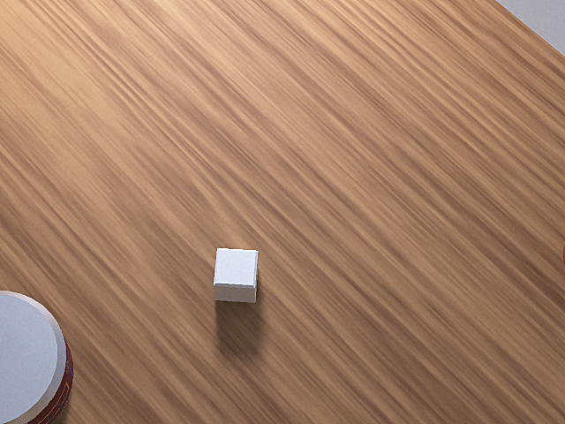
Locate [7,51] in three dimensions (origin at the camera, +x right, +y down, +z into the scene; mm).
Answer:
(-185, -108, 726)

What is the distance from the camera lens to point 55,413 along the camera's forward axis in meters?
0.60

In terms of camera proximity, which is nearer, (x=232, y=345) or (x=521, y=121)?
(x=232, y=345)

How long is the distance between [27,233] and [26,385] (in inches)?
4.54

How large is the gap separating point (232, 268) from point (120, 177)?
0.11 meters

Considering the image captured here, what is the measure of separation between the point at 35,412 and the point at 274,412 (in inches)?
5.22

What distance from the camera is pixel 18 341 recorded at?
0.59 metres

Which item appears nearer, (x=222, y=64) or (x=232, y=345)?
(x=232, y=345)

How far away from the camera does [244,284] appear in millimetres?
624

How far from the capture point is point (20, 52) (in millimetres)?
726

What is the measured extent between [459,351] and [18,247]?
0.27m

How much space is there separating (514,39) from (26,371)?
392 mm

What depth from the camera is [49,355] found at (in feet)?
1.94

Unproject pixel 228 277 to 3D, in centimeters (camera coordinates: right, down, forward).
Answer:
(-3.2, 3.8, 62.6)

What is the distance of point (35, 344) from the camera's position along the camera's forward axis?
1.949ft

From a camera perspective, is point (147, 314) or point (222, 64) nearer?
point (147, 314)

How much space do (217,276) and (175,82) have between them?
0.16 meters

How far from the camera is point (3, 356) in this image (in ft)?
1.94

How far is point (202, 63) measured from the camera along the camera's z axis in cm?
72.4

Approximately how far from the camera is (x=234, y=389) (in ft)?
2.04

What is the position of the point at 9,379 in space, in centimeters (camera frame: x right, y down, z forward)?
(-14.8, 9.1, 58.4)
